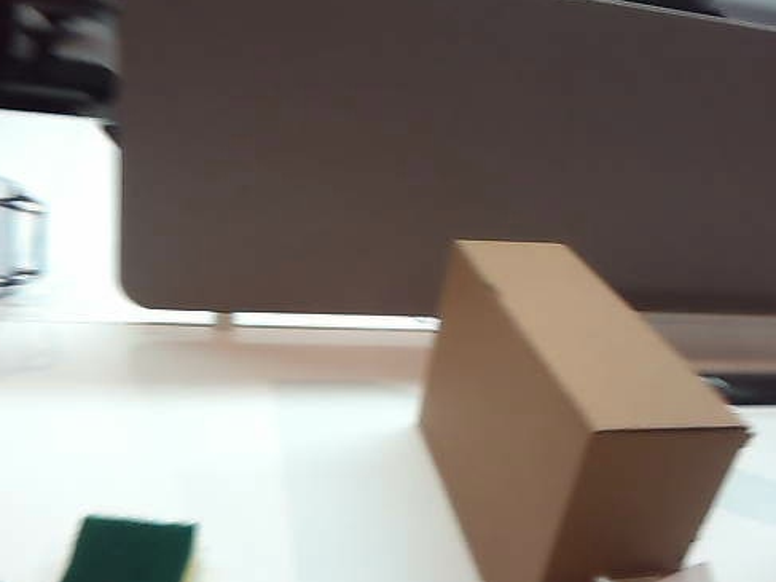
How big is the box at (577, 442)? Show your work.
Physical span ~ 25.4 cm
Edges: (473, 241), (646, 573)
Apparent span = sqrt((646 - 473)**2 + (573 - 241)**2) = 374 px
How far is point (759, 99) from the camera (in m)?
0.694
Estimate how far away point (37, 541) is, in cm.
45.9
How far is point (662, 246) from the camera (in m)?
0.765
